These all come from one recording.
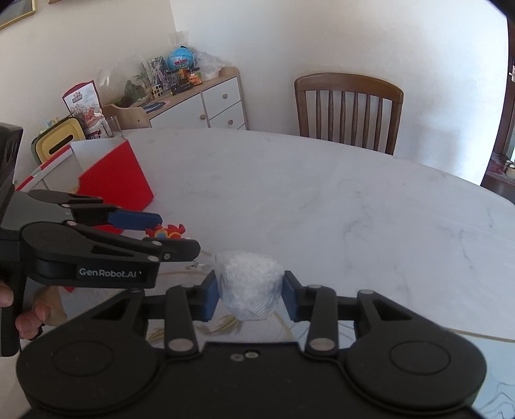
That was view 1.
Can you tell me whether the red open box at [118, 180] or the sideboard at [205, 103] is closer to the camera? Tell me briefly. Closer: the red open box
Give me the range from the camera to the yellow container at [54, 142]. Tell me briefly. Looks like 534 mm.
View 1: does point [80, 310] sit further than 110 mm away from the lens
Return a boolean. True
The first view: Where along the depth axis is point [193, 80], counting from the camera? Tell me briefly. The depth is 917 mm.
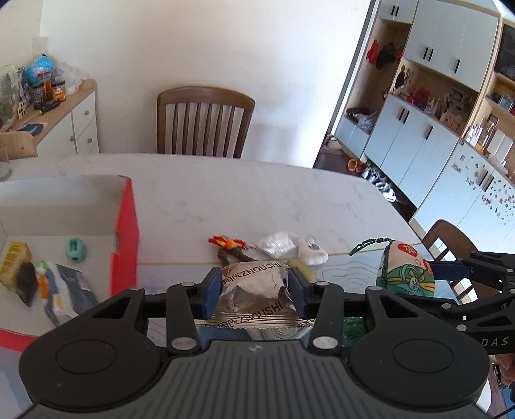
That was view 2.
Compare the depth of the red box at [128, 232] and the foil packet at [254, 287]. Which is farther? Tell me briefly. Probably the red box.
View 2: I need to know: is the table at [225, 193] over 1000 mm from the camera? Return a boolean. False
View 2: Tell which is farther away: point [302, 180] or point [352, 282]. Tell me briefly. Point [302, 180], it's more distant.
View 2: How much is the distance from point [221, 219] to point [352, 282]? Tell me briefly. 252 mm or so.
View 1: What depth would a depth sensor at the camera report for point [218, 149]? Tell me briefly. Close to 455 mm.
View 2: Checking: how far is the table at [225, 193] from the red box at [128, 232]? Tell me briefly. approx 242 mm
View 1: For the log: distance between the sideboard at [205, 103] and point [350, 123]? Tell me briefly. Just about 618 mm.
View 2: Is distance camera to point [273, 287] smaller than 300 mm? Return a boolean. True
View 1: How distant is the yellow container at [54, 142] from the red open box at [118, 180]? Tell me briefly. Straight line: 532 mm.
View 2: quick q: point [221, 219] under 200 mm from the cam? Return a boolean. False
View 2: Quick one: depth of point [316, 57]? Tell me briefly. Around 1023 mm.
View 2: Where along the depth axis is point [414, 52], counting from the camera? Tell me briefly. It's 1589 mm away.
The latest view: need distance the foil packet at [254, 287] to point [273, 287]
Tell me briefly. Estimated: 12 mm.
